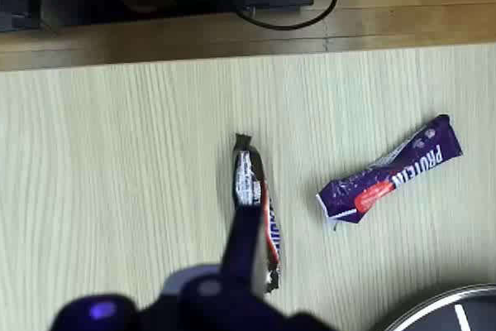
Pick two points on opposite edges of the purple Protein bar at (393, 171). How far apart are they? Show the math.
Actual size ≈ 14.1 cm
Endpoints: (324, 214), (455, 134)
Size in pixels = √((455 − 324)² + (214 − 134)²) = 153 px
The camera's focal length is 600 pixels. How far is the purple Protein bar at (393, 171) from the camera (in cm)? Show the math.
Distance = focal length × actual size ÷ size in pixels = 600 × 14.1 ÷ 153 = 55.3 cm
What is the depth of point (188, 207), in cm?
51.8
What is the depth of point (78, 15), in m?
1.107
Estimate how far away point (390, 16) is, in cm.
132.2
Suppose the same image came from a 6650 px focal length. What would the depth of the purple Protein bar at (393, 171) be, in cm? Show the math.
Distance = focal length × actual size ÷ size in pixels = 6650 × 14.1 ÷ 153 = 612.8 cm
